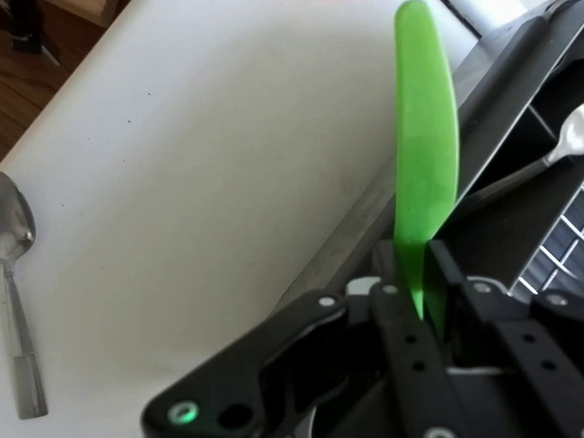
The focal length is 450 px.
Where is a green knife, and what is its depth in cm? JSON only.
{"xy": [425, 121], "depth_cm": 15.3}
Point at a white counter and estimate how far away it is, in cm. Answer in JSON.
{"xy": [212, 151], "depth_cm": 31.7}
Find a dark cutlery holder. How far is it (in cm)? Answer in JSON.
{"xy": [504, 227], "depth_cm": 24.1}
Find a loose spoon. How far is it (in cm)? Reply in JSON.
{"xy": [0, 219], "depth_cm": 26.3}
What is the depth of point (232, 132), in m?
0.320
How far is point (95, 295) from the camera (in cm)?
30.1
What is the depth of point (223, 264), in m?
0.325
